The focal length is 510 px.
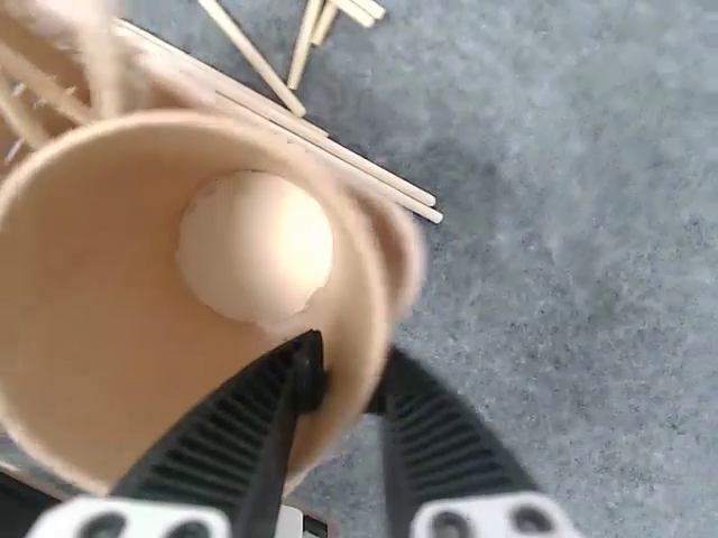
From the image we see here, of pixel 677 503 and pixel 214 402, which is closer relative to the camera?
pixel 214 402

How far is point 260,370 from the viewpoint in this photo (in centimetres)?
11.8

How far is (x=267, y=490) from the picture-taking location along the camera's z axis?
3.59 inches

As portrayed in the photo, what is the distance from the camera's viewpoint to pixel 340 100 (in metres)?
0.26

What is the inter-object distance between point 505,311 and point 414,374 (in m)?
0.18

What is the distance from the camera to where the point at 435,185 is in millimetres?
272

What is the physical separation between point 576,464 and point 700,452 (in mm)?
77

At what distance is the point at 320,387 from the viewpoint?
0.13 meters

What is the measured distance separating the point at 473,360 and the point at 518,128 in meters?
0.13

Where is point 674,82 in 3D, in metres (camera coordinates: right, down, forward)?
(0.178, -0.104, 0.283)

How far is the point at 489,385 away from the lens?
28.1cm

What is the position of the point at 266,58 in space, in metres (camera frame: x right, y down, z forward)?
(-0.044, -0.106, 0.258)

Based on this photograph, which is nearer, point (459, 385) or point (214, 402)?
point (214, 402)

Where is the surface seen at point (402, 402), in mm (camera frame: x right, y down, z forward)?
(10, 28, 107)

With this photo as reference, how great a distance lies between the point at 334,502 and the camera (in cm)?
27.3

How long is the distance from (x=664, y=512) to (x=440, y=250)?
8.07 inches

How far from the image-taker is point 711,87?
28.5cm

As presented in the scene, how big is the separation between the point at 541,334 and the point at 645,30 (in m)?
0.18

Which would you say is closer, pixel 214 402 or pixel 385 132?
pixel 214 402

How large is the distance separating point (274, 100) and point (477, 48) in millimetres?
110

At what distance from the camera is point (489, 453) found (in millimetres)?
92
